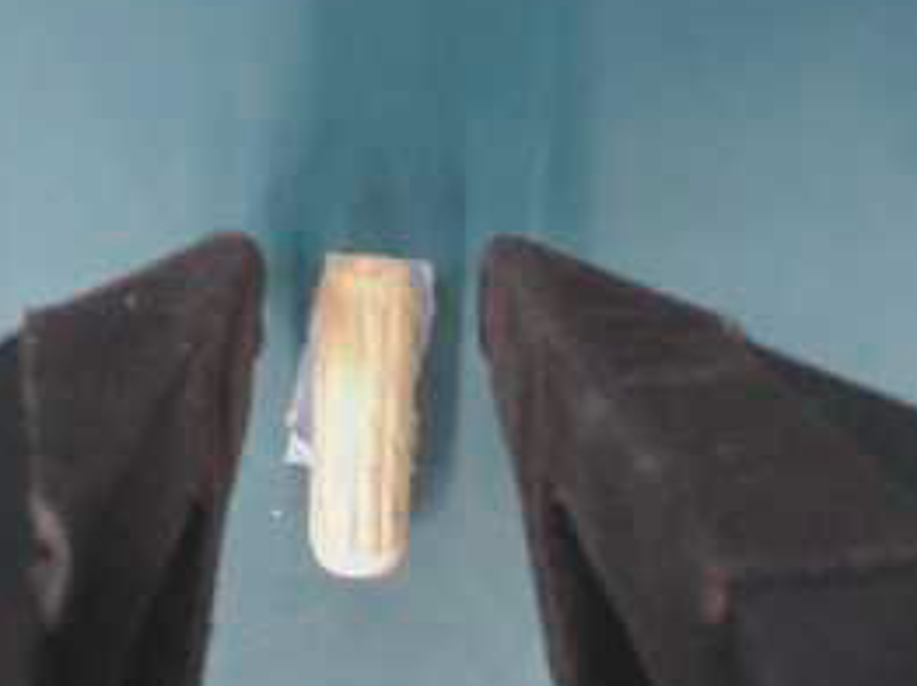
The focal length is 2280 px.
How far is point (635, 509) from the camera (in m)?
0.11
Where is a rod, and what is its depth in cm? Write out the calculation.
Pixel: (369, 404)
Edges: (364, 576), (370, 257)
Apparent size = √((370 − 364)² + (576 − 257)²) = 319 px
True size ≈ 2.4 cm
Distance from the camera = focal length × true size / apparent size = 2280 × 2.4 / 319 = 17.2 cm
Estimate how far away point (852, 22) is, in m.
0.18
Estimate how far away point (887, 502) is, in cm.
9.7
